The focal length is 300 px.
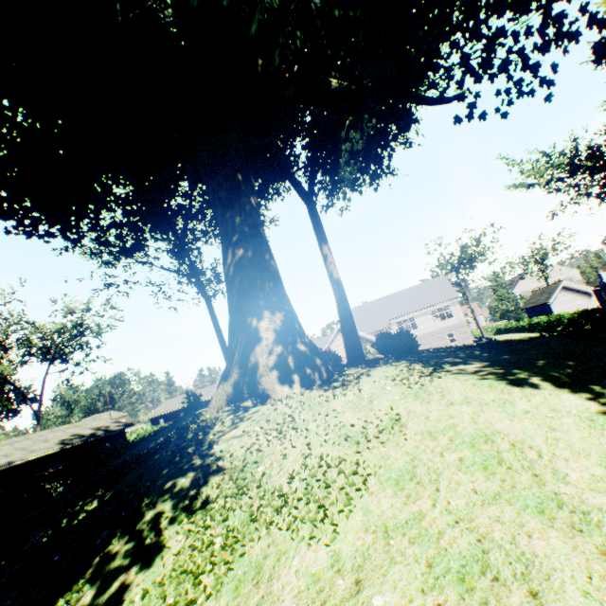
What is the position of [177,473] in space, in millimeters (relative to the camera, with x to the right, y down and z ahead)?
(-2890, 3937, 6980)

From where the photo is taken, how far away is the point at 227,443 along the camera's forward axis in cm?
740

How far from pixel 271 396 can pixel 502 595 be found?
7.16 metres

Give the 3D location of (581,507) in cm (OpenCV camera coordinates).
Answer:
(295, 217, 321)

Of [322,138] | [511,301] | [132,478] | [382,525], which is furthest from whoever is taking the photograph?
[511,301]

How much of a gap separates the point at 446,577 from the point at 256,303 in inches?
318

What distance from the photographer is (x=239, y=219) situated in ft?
34.7

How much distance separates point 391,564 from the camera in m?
3.16

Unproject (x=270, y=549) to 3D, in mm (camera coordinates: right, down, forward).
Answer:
(-421, 3177, 3902)

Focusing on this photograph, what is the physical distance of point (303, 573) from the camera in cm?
341

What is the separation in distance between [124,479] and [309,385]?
20.3ft

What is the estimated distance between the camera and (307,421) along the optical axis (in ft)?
22.8

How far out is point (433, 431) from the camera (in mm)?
5262

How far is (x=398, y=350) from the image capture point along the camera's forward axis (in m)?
14.1

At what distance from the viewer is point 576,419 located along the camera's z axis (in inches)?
190

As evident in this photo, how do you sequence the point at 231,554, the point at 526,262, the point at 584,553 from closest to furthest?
the point at 584,553
the point at 231,554
the point at 526,262

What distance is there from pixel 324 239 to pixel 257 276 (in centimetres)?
633

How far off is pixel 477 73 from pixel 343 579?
47.9 ft

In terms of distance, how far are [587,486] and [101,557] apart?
25.1 ft

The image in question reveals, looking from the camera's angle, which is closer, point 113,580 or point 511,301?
point 113,580

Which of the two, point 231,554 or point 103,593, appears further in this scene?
point 103,593

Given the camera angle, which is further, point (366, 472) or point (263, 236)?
point (263, 236)

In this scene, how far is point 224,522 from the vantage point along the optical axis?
15.4 feet
